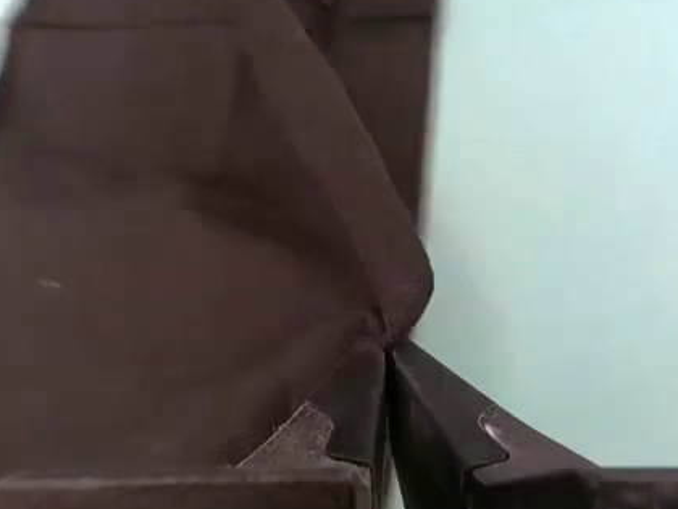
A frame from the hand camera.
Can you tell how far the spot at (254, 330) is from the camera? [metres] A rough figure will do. Somewhere near 0.20m.
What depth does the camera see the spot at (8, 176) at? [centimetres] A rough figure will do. Roughly 24cm from the viewpoint.
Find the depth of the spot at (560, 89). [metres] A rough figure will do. That's 0.21m.
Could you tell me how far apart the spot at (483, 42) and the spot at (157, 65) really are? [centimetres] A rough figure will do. Estimated: 15cm.
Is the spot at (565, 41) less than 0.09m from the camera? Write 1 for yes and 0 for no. 0
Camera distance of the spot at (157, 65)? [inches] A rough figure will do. The depth is 10in.
